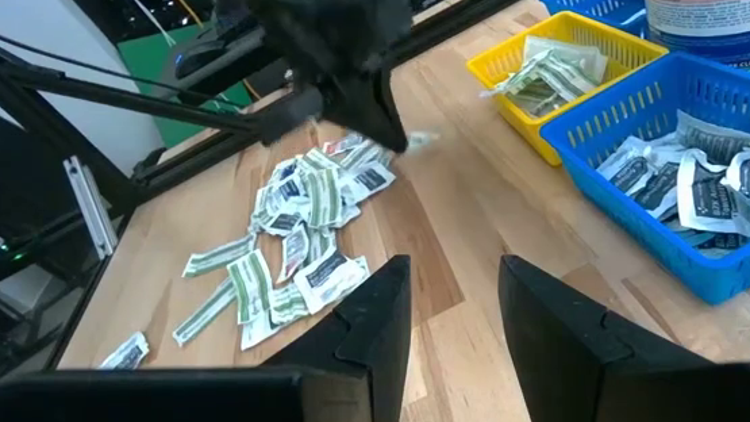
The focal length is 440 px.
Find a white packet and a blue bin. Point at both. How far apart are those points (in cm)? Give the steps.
White packet: at (712, 211), depth: about 22.7 cm
Blue bin: at (725, 95), depth: about 27.1 cm
Gap across the image: about 8.1 cm
Depth gap = 27.1 - 22.7 = 4.4 cm
Straight-line distance = sqrt(gap across the image^2 + depth gap^2) = sqrt(8.1^2 + 4.4^2) = 9.2 cm
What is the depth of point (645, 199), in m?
0.261
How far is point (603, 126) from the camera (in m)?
0.310
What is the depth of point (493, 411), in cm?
23.2
